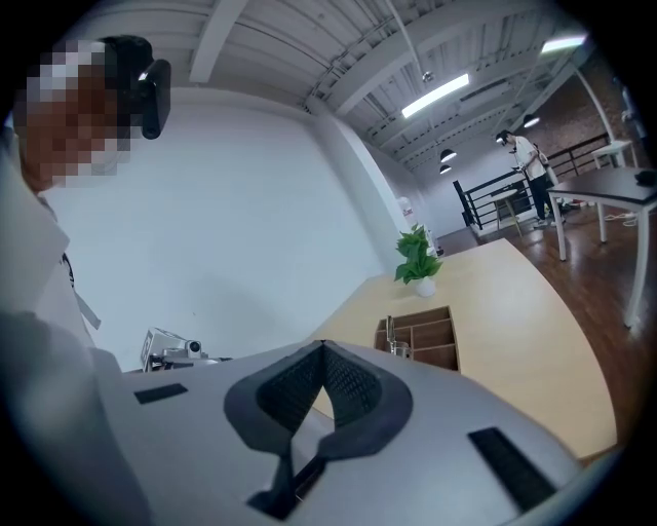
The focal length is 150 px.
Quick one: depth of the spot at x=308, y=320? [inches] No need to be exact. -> 32in.
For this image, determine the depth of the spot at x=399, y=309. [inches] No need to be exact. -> 24in.
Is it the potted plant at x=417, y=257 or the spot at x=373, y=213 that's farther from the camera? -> The spot at x=373, y=213.
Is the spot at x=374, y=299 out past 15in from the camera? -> Yes.
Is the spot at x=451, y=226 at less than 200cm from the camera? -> No.
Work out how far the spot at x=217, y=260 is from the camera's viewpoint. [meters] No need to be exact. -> 0.61m.
